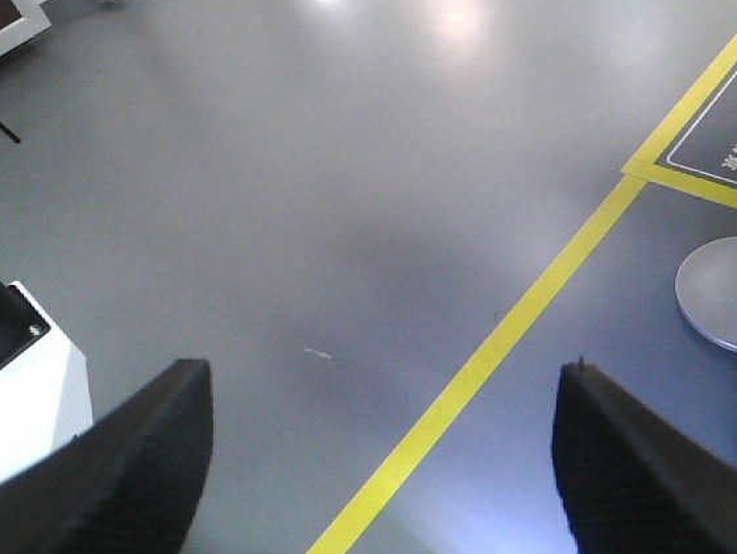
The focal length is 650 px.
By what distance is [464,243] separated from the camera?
4.961 feet

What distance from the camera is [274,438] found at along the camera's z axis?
1293 millimetres

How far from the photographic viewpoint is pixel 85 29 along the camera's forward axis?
307.7 centimetres

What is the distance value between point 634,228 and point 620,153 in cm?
25.6

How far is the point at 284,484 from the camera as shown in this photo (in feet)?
4.01

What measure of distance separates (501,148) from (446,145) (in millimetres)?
157

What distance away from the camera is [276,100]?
2164 mm

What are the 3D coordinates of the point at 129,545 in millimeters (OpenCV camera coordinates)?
(-31, 35, 88)

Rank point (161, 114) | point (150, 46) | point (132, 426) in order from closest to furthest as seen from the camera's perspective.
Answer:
1. point (132, 426)
2. point (161, 114)
3. point (150, 46)

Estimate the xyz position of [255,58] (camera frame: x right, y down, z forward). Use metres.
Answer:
(-0.424, -0.817, 2.417)

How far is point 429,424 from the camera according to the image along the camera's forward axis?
48.44 inches

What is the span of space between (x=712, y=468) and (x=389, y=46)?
227.6 centimetres

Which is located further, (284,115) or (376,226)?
(284,115)

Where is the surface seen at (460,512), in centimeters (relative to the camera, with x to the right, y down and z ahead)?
(15.5, 39.5, 110.9)

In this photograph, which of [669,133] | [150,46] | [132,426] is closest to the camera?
[132,426]

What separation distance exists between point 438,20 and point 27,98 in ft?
5.67

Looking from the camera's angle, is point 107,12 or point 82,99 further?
point 107,12

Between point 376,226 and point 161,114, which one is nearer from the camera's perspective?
point 376,226

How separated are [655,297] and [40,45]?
3.00m

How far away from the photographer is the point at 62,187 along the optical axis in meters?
2.16

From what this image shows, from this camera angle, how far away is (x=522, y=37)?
2023mm

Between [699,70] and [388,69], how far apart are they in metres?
0.93

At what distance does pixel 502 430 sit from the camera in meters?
1.19
